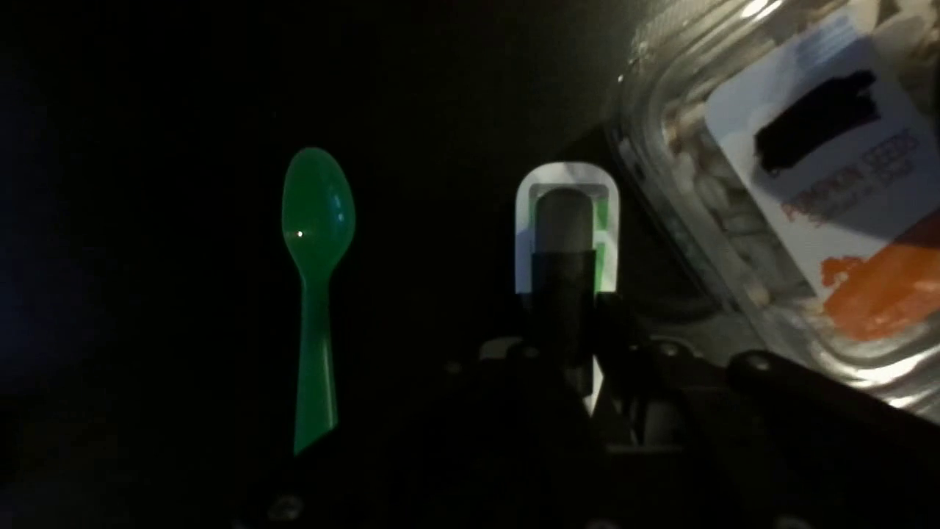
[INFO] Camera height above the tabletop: 229 millimeters.
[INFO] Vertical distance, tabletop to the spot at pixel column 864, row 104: 62 millimeters.
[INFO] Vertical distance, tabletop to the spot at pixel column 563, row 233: 57 millimeters.
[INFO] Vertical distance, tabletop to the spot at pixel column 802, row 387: 114 millimeters.
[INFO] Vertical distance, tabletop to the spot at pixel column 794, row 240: 62 millimeters.
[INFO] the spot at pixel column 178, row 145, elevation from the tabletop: 0 millimeters.
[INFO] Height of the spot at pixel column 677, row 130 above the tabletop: 57 millimeters.
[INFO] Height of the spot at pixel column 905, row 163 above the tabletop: 63 millimeters.
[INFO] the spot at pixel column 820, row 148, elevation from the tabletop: 62 millimeters.
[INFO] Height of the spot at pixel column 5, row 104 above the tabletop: 0 millimeters.
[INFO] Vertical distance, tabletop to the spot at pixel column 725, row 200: 61 millimeters.
